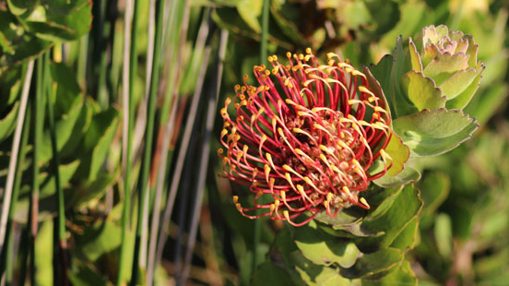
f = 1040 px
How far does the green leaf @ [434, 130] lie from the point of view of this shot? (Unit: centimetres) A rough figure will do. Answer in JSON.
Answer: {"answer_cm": 54}
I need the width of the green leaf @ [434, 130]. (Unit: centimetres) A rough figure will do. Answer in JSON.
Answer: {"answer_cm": 2}
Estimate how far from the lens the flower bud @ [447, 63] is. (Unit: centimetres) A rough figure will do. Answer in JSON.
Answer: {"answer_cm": 53}
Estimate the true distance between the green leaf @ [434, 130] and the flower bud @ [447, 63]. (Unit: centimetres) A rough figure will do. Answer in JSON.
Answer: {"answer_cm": 4}
